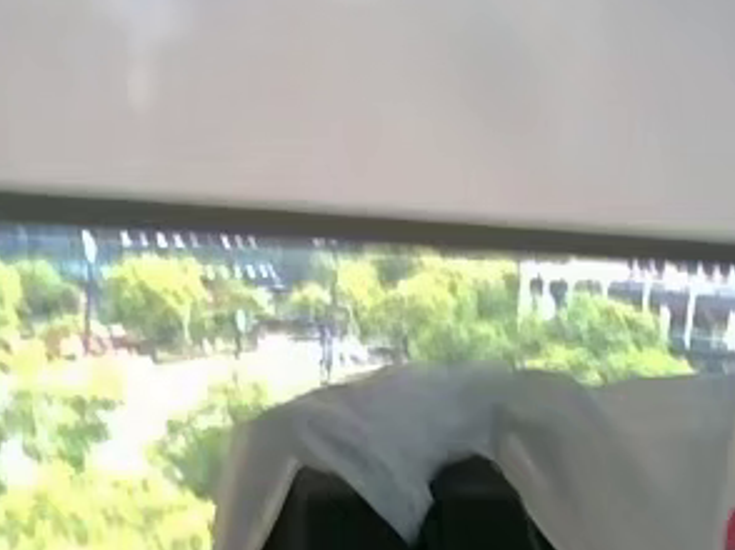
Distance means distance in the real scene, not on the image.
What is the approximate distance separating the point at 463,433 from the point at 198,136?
0.795 metres

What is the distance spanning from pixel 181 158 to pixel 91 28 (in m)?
0.127

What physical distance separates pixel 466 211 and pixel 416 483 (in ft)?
2.919

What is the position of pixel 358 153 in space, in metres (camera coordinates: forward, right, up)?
(0.920, -0.010, 0.108)

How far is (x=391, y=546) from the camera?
74 mm

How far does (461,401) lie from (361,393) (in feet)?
0.034

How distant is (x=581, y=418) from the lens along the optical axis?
0.111m

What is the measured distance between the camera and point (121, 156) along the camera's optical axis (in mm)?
838

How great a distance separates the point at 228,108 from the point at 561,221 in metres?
0.350

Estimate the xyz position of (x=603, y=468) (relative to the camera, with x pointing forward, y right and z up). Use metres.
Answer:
(0.113, 0.027, -0.022)

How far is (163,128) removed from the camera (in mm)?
852

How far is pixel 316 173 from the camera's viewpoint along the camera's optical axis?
2.977ft

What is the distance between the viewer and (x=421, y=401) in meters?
0.097

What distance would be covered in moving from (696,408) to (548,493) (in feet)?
0.094

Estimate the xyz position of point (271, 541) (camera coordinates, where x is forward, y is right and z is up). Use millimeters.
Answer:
(76, -8, -21)

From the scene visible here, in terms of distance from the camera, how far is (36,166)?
809mm

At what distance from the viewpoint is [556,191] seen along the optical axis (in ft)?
3.275

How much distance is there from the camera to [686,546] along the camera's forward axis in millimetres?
119
